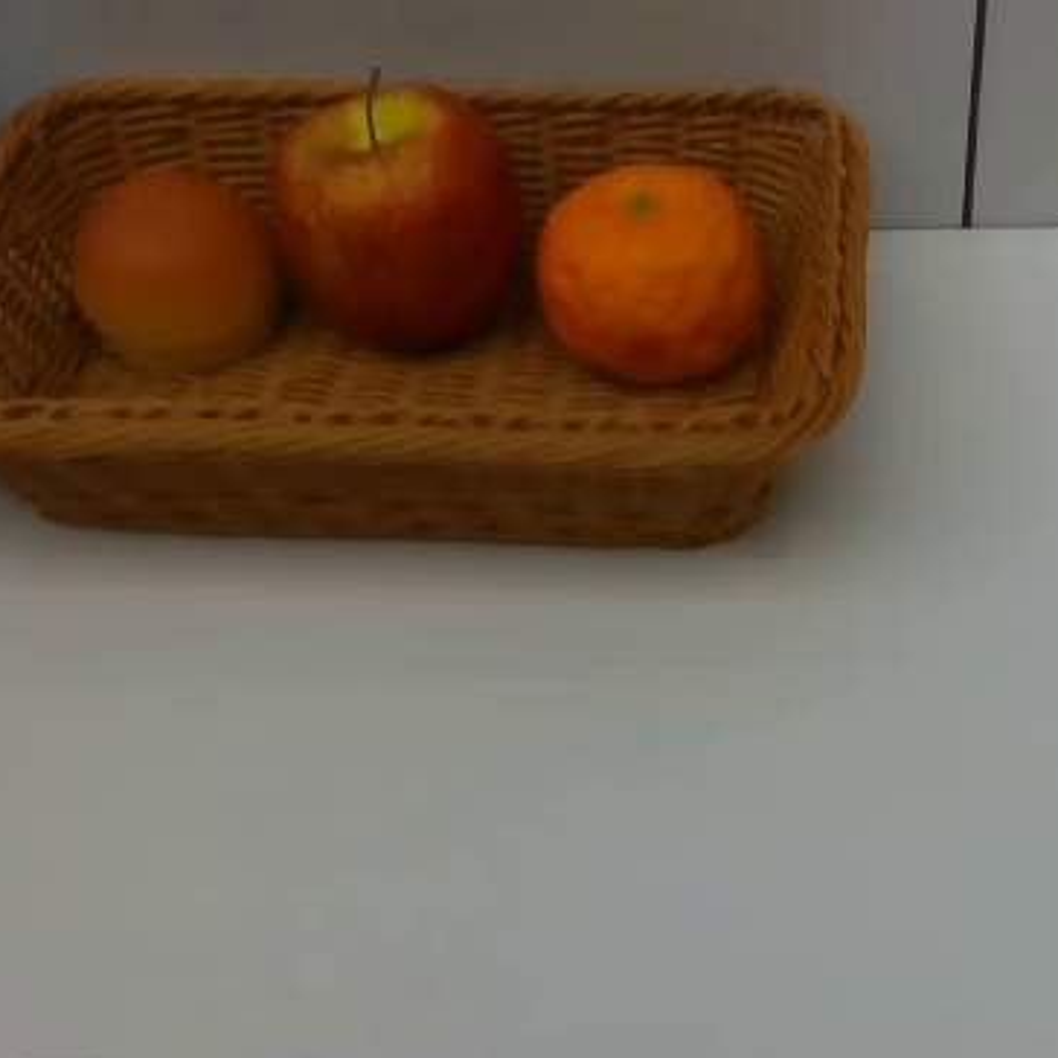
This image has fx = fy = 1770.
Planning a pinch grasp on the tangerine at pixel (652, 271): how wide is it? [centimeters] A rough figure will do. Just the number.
8
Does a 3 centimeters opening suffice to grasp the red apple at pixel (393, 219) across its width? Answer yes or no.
no
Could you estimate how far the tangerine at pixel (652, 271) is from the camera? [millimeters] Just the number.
567
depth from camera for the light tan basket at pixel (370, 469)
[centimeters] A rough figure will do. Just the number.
52
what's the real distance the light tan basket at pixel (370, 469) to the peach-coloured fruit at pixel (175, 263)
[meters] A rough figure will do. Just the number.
0.12
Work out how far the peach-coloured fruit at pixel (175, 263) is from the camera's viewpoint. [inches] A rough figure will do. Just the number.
23
